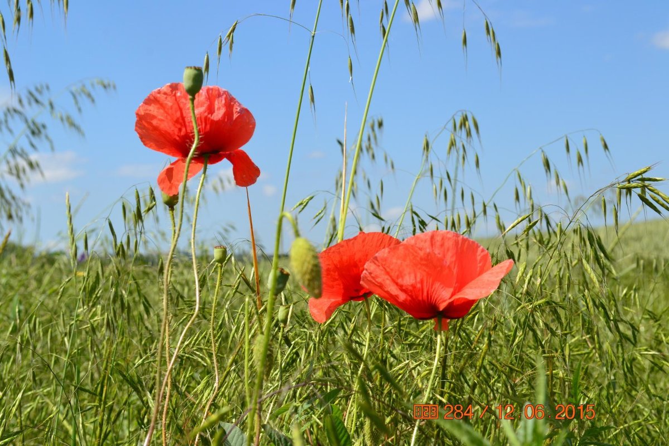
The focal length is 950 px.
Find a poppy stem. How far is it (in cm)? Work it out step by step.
Pixel: (197, 285)
Edges: (166, 404), (207, 157)
Size in pixels = √((207 − 166)² + (404 − 157)²) = 250 px
True size ≈ 11.8 cm
Depth = focal length × true size ÷ size in pixels = 950 × 11.8 ÷ 250 = 44.8 cm
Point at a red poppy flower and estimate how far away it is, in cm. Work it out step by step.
Pixel: (434, 275)
Edges: (362, 277), (510, 269)
Size in pixels = √((510 − 362)² + (277 − 269)²) = 148 px
True size ≈ 7.9 cm
Depth = focal length × true size ÷ size in pixels = 950 × 7.9 ÷ 148 = 50.7 cm
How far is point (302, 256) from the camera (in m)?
0.384
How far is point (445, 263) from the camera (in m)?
0.501
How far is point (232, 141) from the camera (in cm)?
53.7
